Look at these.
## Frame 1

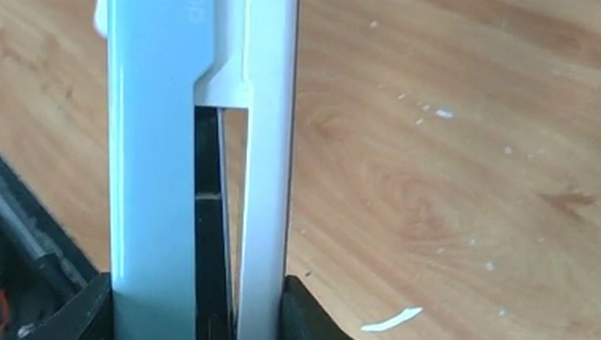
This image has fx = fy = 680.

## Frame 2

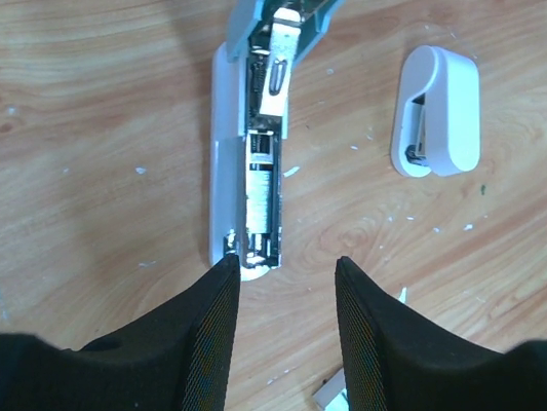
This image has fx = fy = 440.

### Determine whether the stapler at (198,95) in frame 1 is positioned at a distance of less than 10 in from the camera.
yes

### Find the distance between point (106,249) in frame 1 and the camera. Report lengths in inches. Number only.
18.9

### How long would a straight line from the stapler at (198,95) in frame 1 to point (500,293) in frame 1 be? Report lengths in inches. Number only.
9.2

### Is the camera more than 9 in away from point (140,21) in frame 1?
no

